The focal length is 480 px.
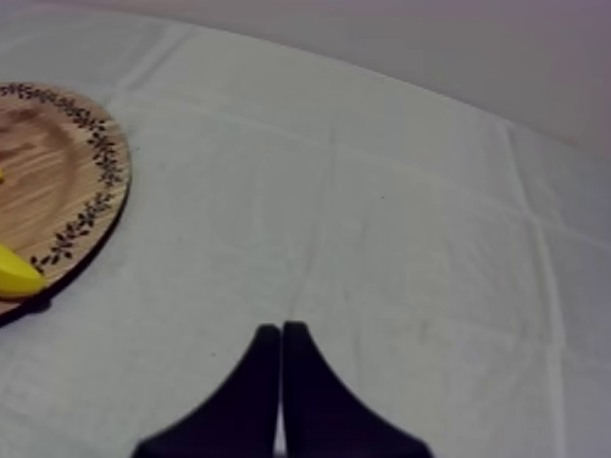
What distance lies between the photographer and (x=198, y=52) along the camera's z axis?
544mm

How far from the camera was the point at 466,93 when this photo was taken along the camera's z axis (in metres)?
0.610

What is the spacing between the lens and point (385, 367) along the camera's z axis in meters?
0.306

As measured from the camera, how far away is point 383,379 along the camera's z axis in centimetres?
29.9

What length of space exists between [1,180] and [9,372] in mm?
175

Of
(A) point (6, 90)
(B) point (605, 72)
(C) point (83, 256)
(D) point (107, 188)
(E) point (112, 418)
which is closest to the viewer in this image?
(E) point (112, 418)

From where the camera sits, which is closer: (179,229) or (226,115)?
(179,229)

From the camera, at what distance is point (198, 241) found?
342mm

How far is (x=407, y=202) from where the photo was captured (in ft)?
1.424

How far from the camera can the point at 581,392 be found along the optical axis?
12.61 inches

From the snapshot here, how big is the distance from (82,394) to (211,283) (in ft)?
0.385

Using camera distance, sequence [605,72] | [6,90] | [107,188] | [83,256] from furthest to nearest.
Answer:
1. [605,72]
2. [6,90]
3. [107,188]
4. [83,256]

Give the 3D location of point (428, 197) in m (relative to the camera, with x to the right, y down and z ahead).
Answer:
(0.118, -0.030, 0.446)

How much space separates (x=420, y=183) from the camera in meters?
0.461

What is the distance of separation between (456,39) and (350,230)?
0.348m

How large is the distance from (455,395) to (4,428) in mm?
288

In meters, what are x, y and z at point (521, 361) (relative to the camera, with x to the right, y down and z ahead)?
(0.168, 0.103, 0.332)

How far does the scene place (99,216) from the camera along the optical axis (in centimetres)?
32.1

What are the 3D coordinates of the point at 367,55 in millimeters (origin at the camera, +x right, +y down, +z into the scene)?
(83, -232, 602)

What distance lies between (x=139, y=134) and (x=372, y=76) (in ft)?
1.076

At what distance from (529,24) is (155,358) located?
58.4 cm

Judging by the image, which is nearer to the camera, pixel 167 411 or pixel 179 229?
pixel 167 411

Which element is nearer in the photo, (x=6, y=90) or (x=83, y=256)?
(x=83, y=256)
